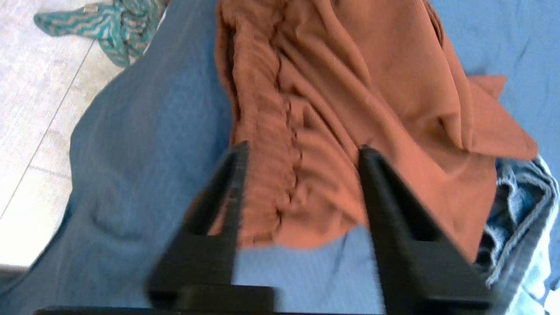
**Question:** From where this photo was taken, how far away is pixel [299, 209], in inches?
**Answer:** 7.2in.

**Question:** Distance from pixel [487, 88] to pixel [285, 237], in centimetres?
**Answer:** roughly 37.3cm

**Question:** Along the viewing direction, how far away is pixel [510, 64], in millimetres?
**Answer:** 417mm.

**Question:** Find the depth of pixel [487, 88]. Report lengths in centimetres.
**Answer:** Roughly 38.3cm.

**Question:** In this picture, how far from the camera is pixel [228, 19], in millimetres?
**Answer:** It's 175mm away.

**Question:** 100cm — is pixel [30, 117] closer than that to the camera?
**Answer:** Yes.

